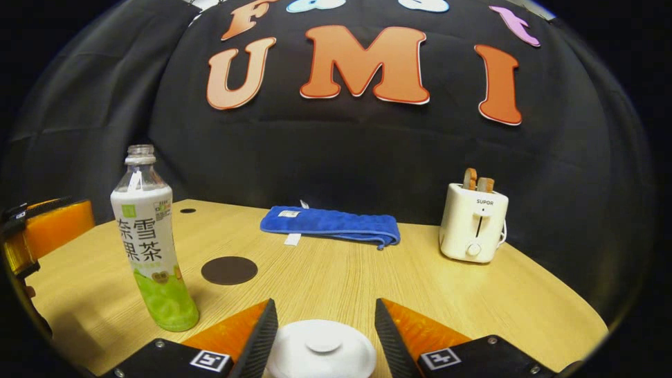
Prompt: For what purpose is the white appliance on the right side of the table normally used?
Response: Toasting slices of bread

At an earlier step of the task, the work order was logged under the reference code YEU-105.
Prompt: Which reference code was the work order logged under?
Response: YEU-105

Prompt: Give me the range from the camera to the spot at (x=437, y=131). Use a full sentence.
Response: The distance between the lens and the spot at (x=437, y=131) is 54.0 cm.

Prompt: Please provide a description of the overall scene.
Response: A light wooden table holds a labelled plastic bottle, a folded blue cloth and a white toaster, with orange and black gripper fingers near a white rounded object in the foreground. Behind the table hangs a black fabric backdrop decorated with large, mostly orange letters.

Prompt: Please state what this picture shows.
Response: The picture shows a robot gripper's view of a wooden table holding several household items in front of a black fabric backdrop with colourful letters.

Prompt: Distance of the point located at (x=321, y=358) from the lens? Use a full sentence.
Response: The point located at (x=321, y=358) lies at roughly 9.4 cm from the camera.

Prompt: The spot at (x=178, y=285) or the spot at (x=252, y=149): which one is farther away from the camera? Use a full sentence.
Response: In terms of distance to the camera, between the spot at (x=178, y=285) and the spot at (x=252, y=149) the larger belongs to the spot at (x=252, y=149).

